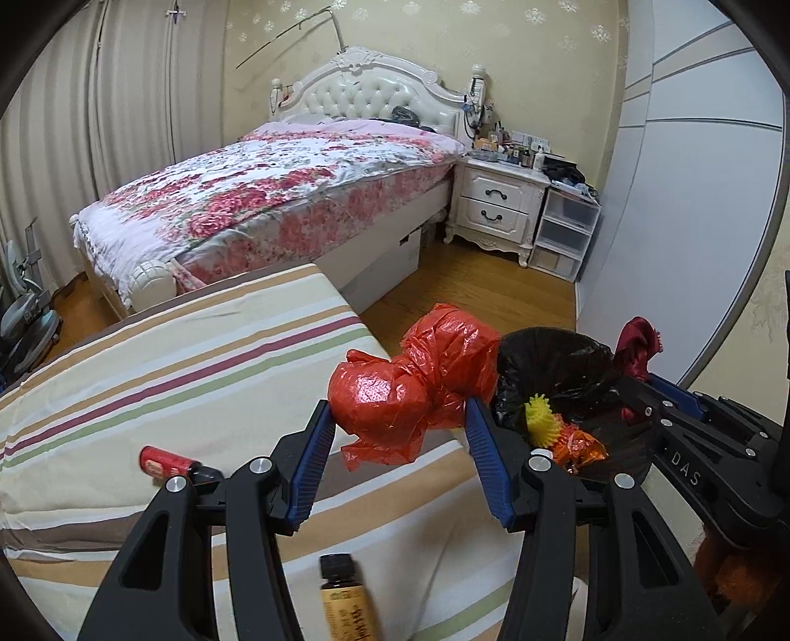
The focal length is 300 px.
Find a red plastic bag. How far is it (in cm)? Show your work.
Position in the image: (382, 401)
Edges: (341, 427), (498, 344)
Apparent size = sqrt((498 - 341)^2 + (427 - 344)^2) = 178 px
Real size: about 6.8 cm
Depth = focal length * real size / apparent size = 300 * 6.8 / 178 = 11.5 cm
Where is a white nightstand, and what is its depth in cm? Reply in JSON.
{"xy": [494, 208], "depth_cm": 155.8}
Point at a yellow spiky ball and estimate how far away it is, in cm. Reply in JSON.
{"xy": [544, 428], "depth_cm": 36.7}
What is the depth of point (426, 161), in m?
1.199
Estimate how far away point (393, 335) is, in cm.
121.6
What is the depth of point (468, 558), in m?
0.143
